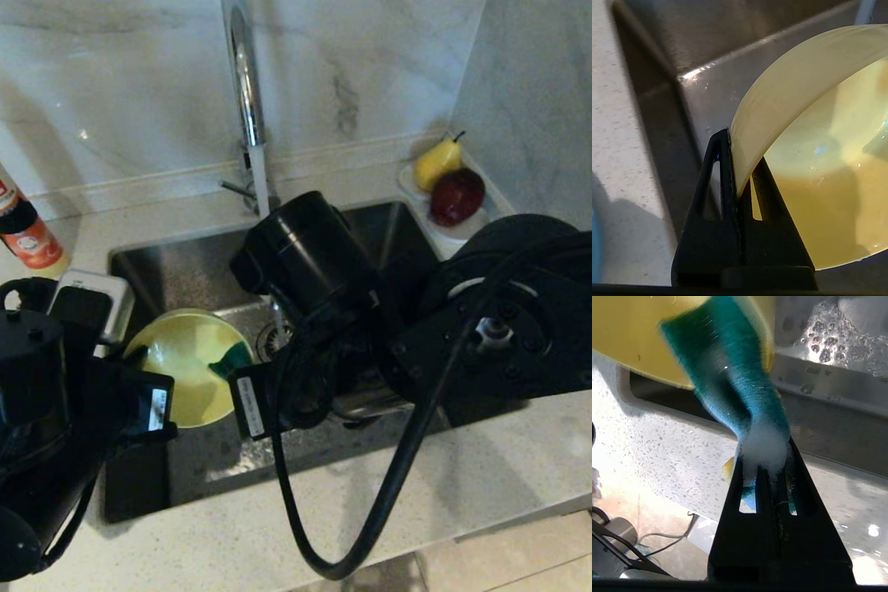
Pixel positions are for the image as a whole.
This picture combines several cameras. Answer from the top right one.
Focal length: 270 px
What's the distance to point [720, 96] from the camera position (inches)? 18.2 in
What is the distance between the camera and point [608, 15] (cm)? 29.7 cm
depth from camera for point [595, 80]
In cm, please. 28.0 cm
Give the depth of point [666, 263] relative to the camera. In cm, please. 21.9 cm
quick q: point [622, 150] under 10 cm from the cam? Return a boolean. False
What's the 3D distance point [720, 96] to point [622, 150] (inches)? 9.6 in
